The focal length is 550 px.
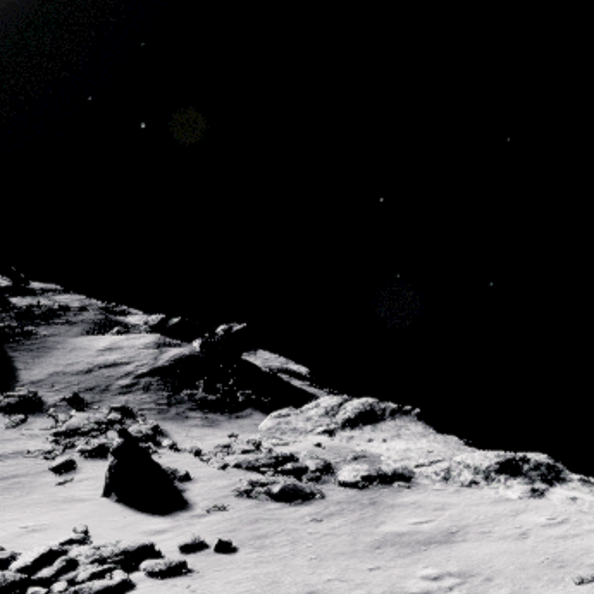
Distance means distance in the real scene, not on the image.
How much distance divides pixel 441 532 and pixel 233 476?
30.1 feet

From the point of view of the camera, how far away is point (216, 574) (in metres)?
14.3

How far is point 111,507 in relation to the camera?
20.5 metres

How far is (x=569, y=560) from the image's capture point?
1547 cm

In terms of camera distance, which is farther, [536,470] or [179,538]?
[536,470]

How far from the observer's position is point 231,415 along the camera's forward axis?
115 feet

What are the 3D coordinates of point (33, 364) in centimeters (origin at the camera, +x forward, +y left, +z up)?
(3991, 1882, -464)

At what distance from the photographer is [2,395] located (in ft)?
111

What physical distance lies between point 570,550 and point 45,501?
17.2 metres

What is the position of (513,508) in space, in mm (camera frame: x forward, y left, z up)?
(20328, -7246, -6958)

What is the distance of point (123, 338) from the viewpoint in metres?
45.8

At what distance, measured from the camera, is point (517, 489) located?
22315 mm

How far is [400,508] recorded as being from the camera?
2033 centimetres

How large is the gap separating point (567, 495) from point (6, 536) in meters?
19.1

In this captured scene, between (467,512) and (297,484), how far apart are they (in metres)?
5.94

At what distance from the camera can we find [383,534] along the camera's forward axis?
58.1 ft

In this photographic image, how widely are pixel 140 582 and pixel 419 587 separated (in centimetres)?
641

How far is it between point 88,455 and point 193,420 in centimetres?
769

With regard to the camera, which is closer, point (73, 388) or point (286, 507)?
point (286, 507)

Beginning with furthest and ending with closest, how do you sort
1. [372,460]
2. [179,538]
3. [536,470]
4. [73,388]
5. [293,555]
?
[73,388]
[372,460]
[536,470]
[179,538]
[293,555]

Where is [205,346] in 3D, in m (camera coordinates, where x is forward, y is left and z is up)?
(43.87, 7.20, -3.71)

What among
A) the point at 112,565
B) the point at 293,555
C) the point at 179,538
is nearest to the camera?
the point at 112,565

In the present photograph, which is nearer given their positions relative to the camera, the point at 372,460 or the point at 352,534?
the point at 352,534
